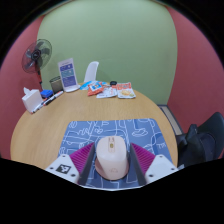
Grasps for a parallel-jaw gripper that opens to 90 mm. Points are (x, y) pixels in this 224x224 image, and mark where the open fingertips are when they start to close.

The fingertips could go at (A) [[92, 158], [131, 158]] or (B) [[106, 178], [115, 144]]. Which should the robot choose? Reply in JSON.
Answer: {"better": "A", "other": "finger_hits_object"}

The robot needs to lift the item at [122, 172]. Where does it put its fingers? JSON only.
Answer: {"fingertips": [[91, 158], [131, 157]]}

